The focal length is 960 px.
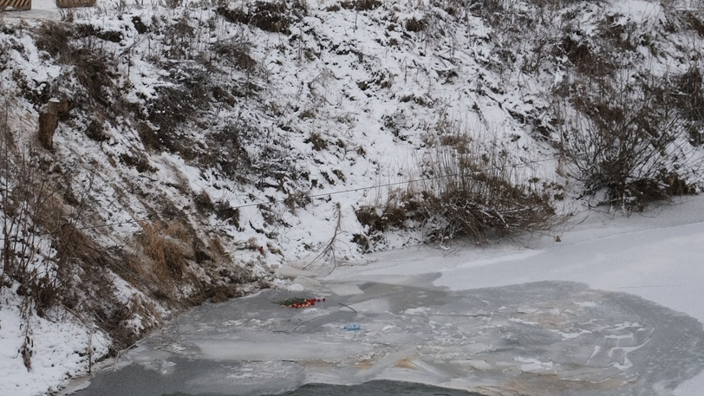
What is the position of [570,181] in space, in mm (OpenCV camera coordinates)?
(3945, -304, 17602)

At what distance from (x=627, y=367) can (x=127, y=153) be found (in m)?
7.40

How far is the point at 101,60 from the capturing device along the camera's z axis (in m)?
14.8

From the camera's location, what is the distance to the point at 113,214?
1250 cm

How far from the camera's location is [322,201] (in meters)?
15.1

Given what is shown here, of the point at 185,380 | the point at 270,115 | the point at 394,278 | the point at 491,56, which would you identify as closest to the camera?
the point at 185,380

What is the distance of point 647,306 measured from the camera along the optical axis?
12541mm

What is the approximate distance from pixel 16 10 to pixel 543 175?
10.0m

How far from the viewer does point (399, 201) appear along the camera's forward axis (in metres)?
15.4

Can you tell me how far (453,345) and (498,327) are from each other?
0.84m

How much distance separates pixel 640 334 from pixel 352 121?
23.2 feet

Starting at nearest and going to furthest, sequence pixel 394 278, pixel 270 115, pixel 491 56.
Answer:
1. pixel 394 278
2. pixel 270 115
3. pixel 491 56

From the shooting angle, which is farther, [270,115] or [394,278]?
[270,115]

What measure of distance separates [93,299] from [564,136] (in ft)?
31.8

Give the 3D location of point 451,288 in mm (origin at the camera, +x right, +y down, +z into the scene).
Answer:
(1336, 1225, 13115)

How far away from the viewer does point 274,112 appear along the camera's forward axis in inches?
644

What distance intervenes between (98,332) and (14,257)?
1218mm

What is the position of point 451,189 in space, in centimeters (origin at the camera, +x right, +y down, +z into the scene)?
(154, -14, 1506)

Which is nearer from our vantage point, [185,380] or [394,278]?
[185,380]

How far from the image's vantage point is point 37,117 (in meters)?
13.3

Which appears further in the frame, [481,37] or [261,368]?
[481,37]

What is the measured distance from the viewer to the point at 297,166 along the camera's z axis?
1545 cm

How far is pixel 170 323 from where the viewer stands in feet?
37.5
